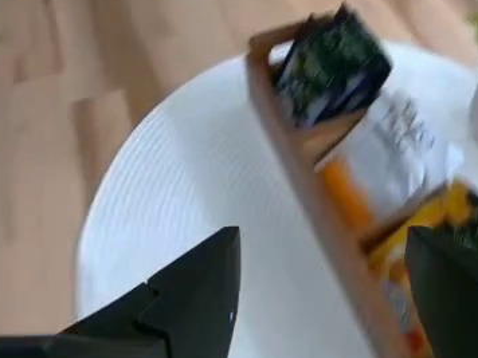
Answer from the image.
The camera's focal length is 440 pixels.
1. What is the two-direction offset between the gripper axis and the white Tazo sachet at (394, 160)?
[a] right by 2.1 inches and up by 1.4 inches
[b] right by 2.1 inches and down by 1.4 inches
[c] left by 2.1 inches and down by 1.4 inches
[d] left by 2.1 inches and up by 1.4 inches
b
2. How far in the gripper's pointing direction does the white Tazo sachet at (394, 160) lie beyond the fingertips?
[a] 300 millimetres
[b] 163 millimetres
b
